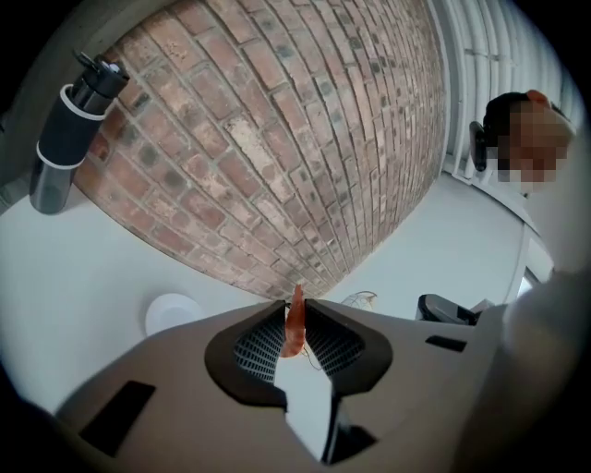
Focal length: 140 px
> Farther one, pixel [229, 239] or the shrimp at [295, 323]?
Pixel [229, 239].
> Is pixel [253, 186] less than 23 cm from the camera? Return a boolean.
False
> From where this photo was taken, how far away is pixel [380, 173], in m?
0.497 m.
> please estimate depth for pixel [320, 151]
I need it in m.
0.333 m.
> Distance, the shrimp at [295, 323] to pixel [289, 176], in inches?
12.6 in.
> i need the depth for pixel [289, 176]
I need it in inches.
13.3 in.
